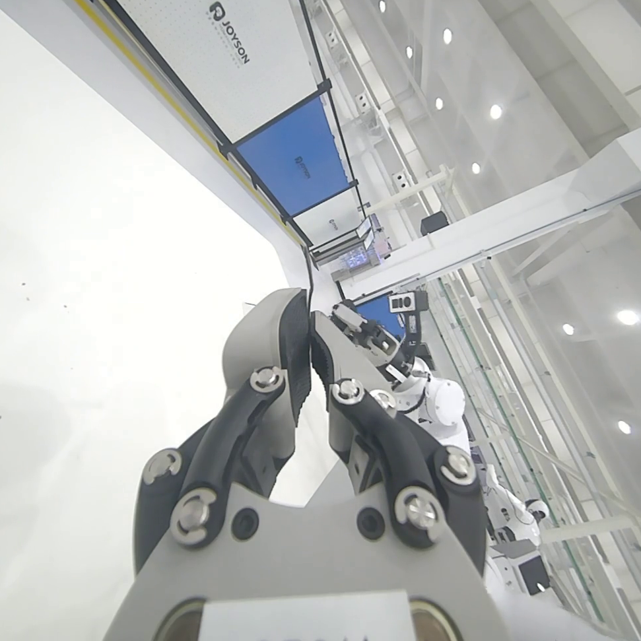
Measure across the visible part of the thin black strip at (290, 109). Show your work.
Physical size ≈ 87.9 cm
Endpoints: (237, 147), (330, 82)
Size in the image = √((330 − 237)² + (147 − 82)²) = 113 px
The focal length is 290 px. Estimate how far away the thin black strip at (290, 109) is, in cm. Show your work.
Distance from the camera = focal length × physical size / size in the image = 290 × 87.9 / 113 = 225.6 cm
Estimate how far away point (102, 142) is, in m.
0.34
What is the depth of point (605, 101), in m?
3.08
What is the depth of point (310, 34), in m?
1.89
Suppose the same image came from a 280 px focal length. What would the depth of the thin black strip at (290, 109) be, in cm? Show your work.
Distance from the camera = focal length × physical size / size in the image = 280 × 87.9 / 113 = 217.8 cm
